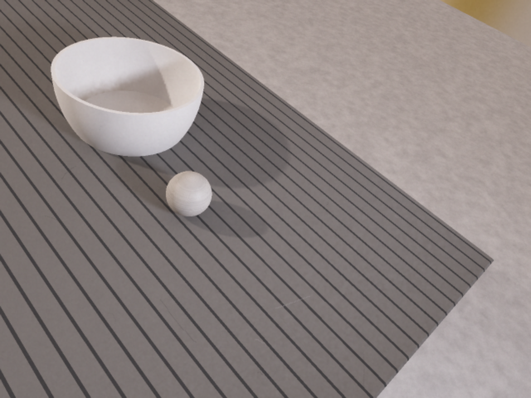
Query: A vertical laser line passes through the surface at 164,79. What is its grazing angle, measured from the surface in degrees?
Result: 15
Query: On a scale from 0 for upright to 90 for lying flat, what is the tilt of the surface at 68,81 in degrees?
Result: 12
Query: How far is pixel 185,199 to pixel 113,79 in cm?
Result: 21
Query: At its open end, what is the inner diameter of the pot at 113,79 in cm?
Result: 14
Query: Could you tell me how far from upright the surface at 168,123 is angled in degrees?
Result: 4
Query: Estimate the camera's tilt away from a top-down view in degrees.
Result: 47
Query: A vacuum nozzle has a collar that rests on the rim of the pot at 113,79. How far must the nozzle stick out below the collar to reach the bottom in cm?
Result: 6
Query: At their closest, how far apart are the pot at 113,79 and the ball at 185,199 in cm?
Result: 5
